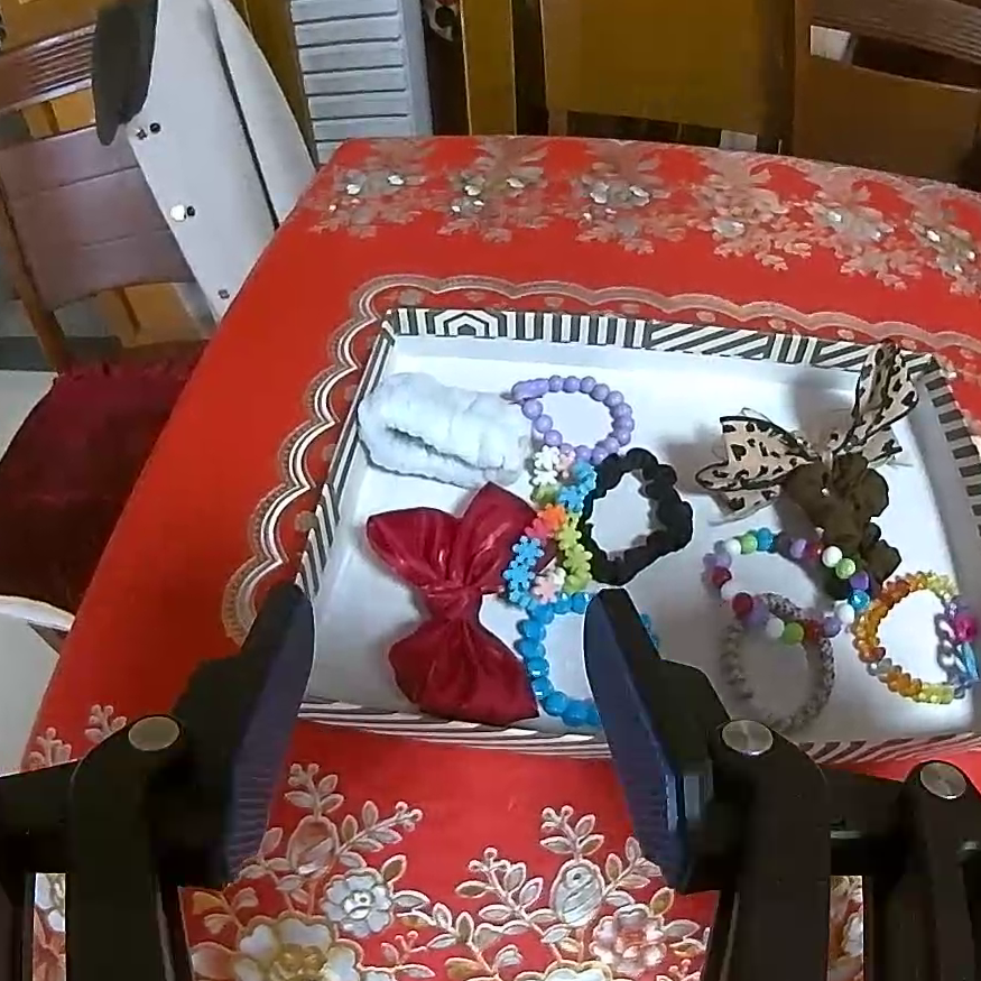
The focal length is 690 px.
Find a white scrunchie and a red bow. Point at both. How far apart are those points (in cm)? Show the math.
White scrunchie: pixel (444, 422), depth ~ 32.7 cm
Red bow: pixel (455, 595), depth ~ 28.2 cm
Gap in the image plane ~ 7.3 cm
Depth gap = 32.7 - 28.2 = 4.5 cm
Total distance = sqrt(gap in the image plane**2 + depth gap**2) = sqrt(7.3**2 + 4.5**2) = 8.6 cm
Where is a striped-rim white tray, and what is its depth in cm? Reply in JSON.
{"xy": [679, 340], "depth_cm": 36.6}
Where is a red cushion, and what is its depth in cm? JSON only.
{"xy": [63, 472], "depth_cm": 80.0}
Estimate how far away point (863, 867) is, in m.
0.063
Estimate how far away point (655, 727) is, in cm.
8.2
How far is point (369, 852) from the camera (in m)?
0.234
